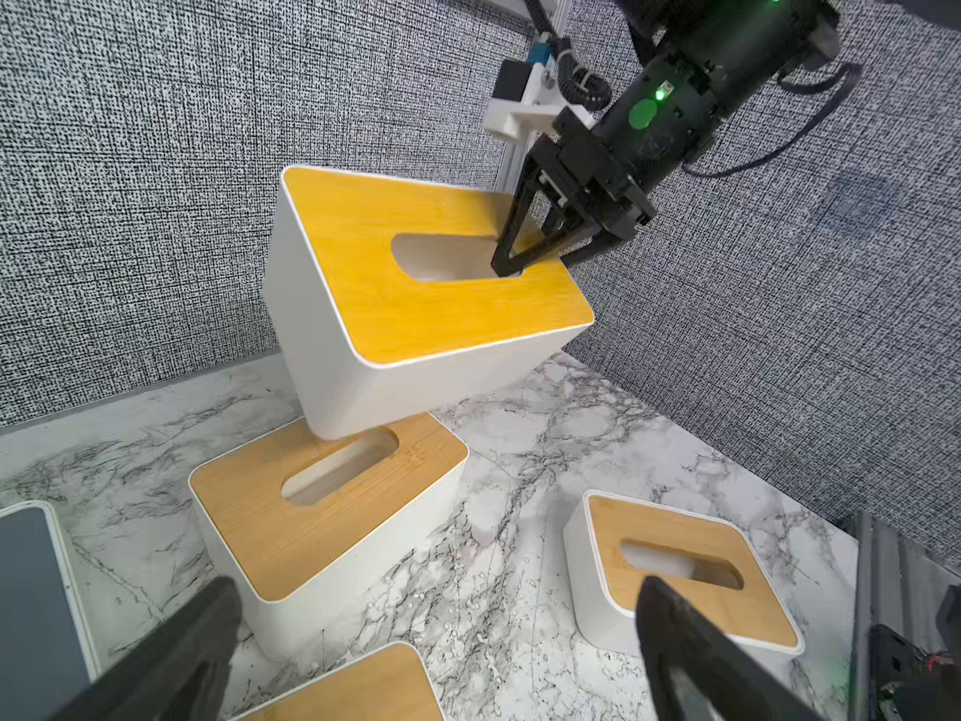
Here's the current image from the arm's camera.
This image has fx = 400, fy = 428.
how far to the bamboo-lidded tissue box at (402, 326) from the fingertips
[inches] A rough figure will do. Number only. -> 5
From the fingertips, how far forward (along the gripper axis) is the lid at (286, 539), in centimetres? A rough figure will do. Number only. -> 14
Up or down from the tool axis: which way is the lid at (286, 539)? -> down
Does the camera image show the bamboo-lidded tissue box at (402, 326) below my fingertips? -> no
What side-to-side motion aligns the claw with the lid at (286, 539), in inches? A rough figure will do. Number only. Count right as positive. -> -4
